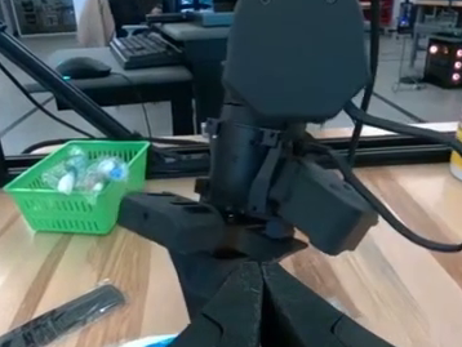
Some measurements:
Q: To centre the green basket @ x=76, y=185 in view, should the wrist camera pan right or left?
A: left
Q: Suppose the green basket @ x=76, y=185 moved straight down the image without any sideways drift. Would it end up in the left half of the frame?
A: yes
